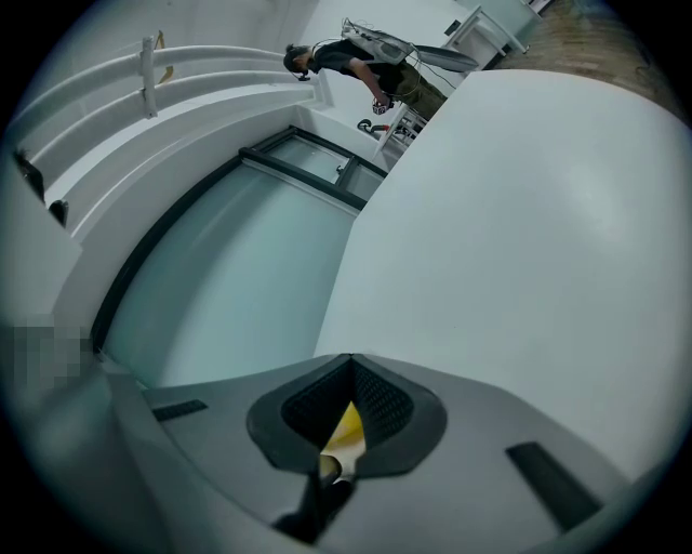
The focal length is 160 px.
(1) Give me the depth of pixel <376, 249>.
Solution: 30.5 cm.
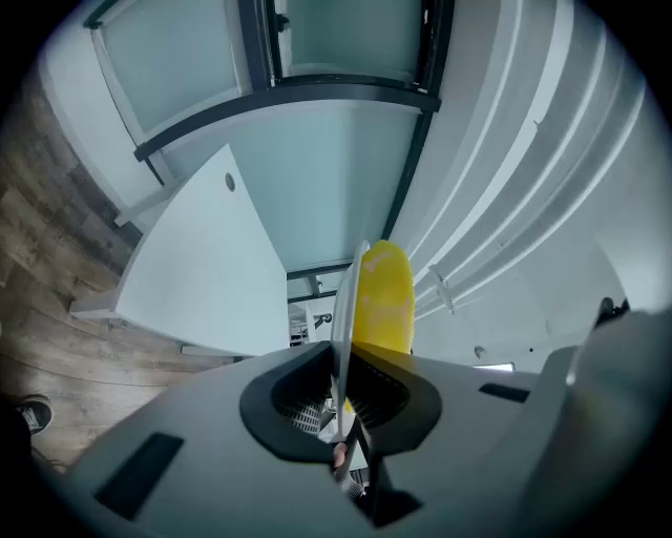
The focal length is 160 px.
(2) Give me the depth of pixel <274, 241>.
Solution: 130.5 cm.
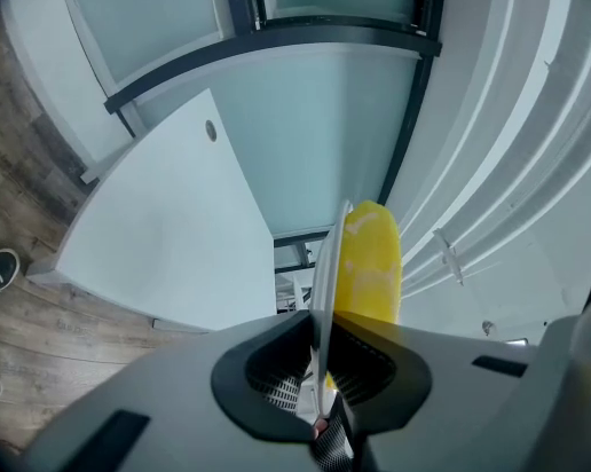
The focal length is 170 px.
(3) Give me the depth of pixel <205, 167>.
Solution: 39.6 cm.
